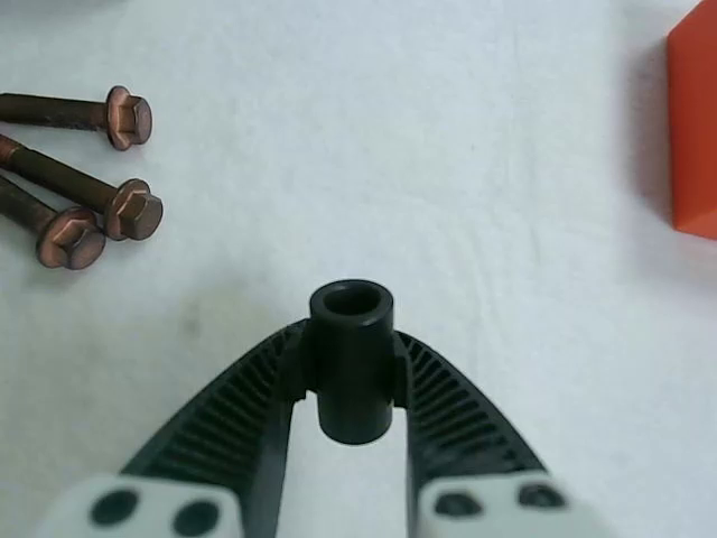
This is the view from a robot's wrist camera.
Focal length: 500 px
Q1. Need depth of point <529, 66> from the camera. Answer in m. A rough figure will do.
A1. About 0.22 metres.

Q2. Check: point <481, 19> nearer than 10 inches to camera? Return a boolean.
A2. True

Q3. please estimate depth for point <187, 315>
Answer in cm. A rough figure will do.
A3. About 16 centimetres.

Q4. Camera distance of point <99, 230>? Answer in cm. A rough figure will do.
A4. About 16 centimetres.

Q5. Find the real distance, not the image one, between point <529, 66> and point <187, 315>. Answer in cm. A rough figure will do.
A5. About 17 centimetres.

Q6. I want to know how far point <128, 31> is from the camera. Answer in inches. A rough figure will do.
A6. About 7 inches.

